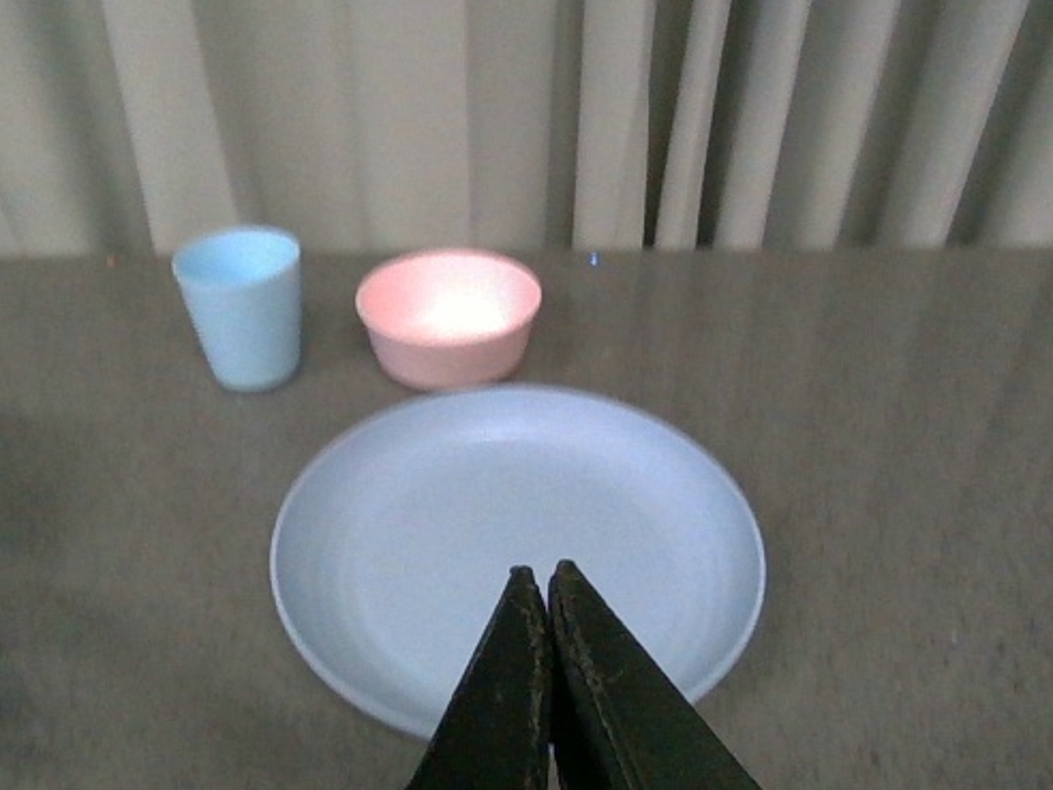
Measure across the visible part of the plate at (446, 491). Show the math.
Physical span ~ 22.0 cm
Edge pixels: (272, 588), (753, 522)
Apparent span = sqrt((753 - 272)**2 + (588 - 522)**2) = 486 px
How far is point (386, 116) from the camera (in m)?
0.642
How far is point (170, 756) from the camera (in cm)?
33.2
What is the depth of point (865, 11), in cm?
60.4
